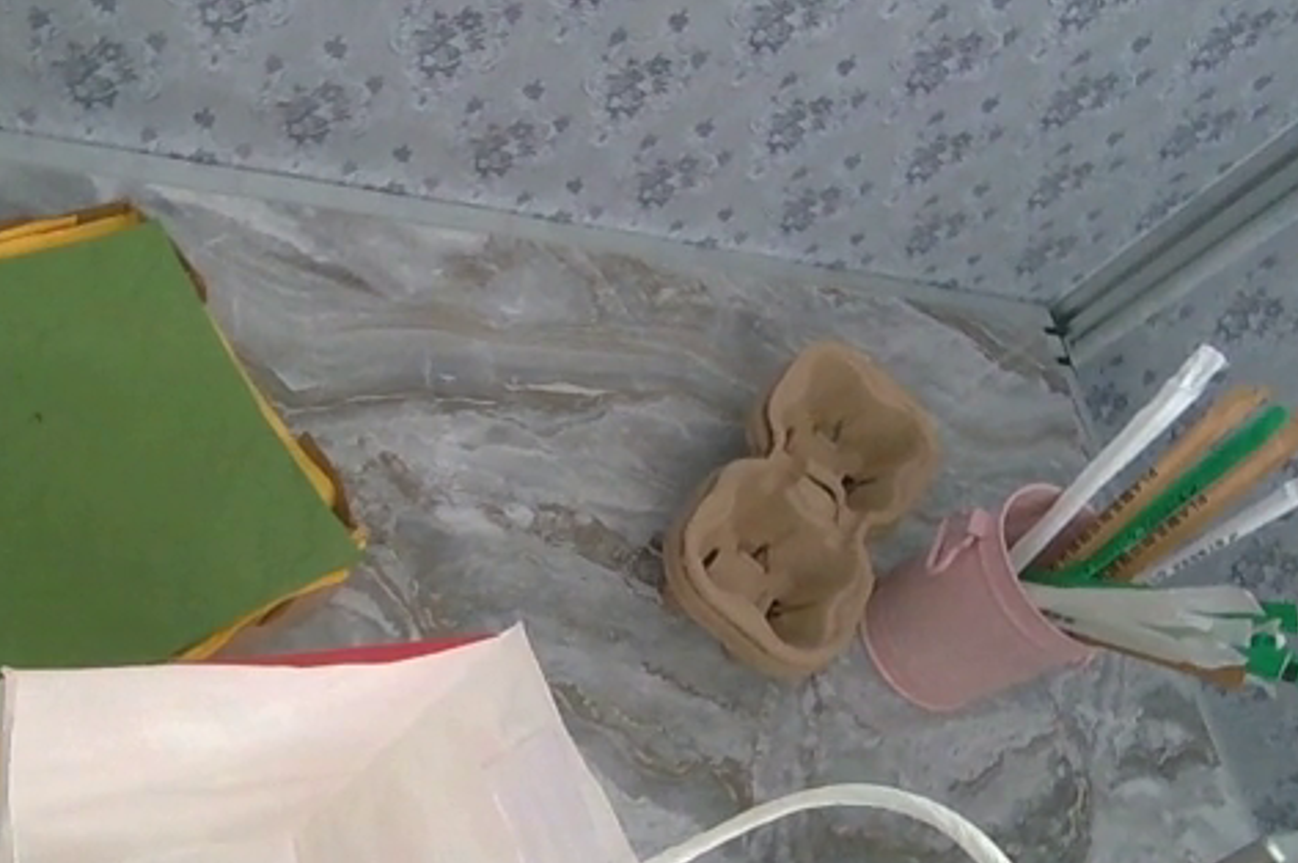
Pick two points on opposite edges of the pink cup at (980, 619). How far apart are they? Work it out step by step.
Actual size ≈ 9.8 cm
Edge pixels: (944, 523), (1006, 688)
Size in pixels = √((1006 − 944)² + (688 − 523)²) = 176 px
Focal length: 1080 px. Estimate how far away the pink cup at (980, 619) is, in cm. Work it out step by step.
Distance = focal length × actual size ÷ size in pixels = 1080 × 9.8 ÷ 176 = 60.1 cm
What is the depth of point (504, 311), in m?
0.643
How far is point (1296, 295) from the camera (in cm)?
76.0
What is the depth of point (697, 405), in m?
0.670
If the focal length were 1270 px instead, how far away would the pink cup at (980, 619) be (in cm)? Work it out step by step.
Distance = focal length × actual size ÷ size in pixels = 1270 × 9.8 ÷ 176 = 70.7 cm
